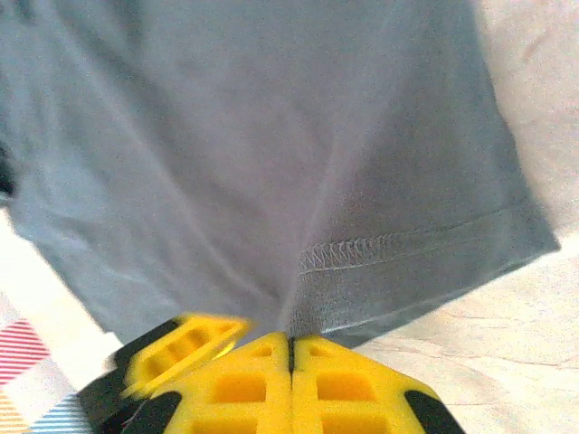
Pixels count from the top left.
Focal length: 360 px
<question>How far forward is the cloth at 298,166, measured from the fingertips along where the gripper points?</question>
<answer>0.119 m.</answer>
